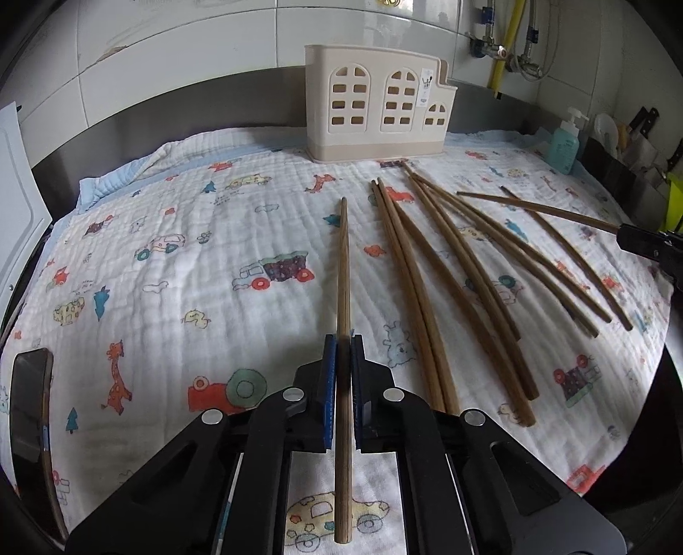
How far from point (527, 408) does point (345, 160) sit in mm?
298

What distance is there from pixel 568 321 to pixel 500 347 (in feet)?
0.265

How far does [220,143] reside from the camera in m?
0.304

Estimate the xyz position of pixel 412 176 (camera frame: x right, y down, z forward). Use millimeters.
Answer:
(73, -108, 267)

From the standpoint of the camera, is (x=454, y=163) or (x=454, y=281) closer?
(x=454, y=281)

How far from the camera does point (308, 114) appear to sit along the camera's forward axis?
266 mm

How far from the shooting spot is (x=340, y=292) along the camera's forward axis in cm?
15.8

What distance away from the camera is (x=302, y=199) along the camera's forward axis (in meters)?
0.229

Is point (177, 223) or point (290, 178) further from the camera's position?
point (290, 178)

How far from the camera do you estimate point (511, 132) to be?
0.479m

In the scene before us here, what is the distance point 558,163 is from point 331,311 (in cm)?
59.8

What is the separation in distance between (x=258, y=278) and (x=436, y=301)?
11.6cm

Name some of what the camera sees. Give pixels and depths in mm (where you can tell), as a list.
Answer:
- dark phone (30,410)
- brown wooden chopstick (344,273): 168 mm
- beige utensil holder (376,106): 250 mm
- printed cloth (171,264): 170 mm

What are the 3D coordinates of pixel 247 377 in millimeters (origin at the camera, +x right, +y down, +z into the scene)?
(-50, 52, 121)

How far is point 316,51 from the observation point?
189 mm

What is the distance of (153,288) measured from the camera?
0.155 meters

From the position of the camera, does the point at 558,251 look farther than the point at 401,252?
Yes

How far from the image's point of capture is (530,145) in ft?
1.539
